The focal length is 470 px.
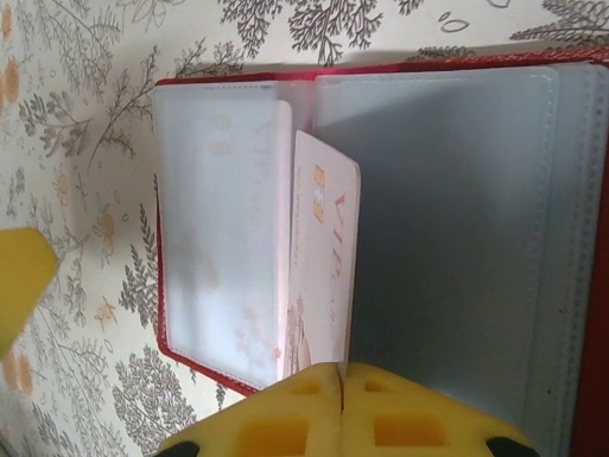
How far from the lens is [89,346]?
0.257 m

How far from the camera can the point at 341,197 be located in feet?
0.293

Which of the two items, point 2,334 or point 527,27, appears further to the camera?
point 2,334

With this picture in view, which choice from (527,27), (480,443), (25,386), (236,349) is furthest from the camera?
(25,386)

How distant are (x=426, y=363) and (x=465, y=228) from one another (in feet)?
0.110

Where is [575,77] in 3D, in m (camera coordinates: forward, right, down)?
(0.076, 0.047, -0.026)

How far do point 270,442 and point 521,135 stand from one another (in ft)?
0.228

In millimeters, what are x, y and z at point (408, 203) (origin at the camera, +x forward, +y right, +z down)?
(104, 24, -6)

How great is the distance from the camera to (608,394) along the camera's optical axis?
0.080 metres

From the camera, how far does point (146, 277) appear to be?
0.206 m

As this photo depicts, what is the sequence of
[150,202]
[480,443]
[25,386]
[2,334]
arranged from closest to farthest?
[480,443], [2,334], [150,202], [25,386]

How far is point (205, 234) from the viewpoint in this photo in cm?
15.7

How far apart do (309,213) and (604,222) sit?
0.062 metres

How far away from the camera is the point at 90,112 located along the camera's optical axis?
23.1 cm

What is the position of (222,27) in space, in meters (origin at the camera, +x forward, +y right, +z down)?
(0.154, -0.027, -0.067)

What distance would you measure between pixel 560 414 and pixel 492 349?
1.7 cm

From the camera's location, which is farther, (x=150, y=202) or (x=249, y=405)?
(x=150, y=202)

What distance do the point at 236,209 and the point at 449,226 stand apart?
2.75 inches

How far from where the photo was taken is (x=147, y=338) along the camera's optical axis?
210mm

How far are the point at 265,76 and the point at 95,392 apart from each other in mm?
204

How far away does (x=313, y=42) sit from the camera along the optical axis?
0.126 metres

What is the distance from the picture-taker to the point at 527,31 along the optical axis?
0.087 meters

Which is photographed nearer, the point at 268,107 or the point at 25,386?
the point at 268,107
